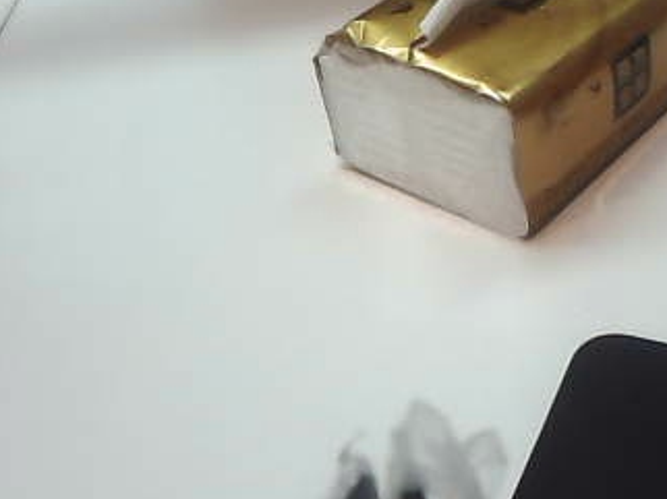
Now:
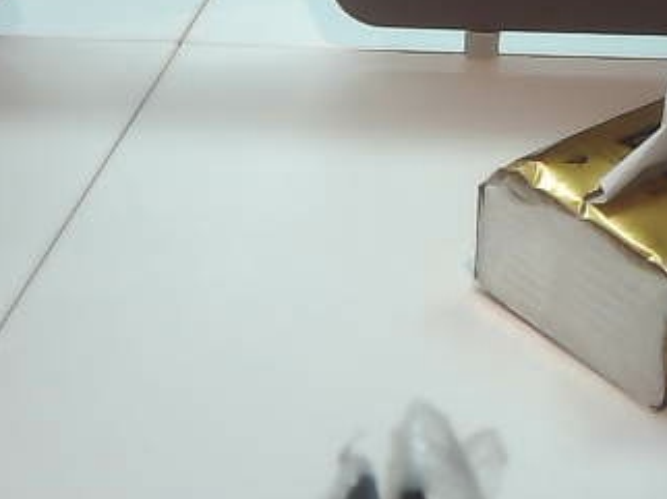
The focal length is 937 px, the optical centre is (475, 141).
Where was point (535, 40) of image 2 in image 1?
out of view
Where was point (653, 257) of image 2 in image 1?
[482, 88]
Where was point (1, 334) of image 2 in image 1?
out of view
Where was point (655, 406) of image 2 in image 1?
[523, 236]
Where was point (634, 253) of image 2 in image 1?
[465, 89]
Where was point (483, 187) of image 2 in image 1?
[318, 59]
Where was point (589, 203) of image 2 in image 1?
[415, 50]
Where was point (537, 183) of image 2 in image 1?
[363, 41]
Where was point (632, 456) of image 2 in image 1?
[504, 289]
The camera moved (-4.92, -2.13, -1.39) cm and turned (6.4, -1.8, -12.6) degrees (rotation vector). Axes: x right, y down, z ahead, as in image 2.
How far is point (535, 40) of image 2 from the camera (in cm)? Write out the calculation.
Same point in image 1: out of view, so can't triangulate
Depth ≈ 66.5 cm
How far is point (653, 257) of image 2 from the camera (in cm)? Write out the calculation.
Same point in image 1: (482, 88)
Lens distortion: small
With the camera's turn undone = (482, 88) rotated by (-6.4, 1.8, 12.6) degrees = (511, 198)
Shift in x = 511 - 653 = -142 px
Pixels from centre = 511 - 475 = 36 px
Depth = (focal length × move right - pixels from centre × move ahead) / shift = (937 × (-4.92) - 36 × (-1.39)) / (-142) = (-4610.04 - (-50.04)) / (-142) = -4560 / (-142) = 32.1 cm
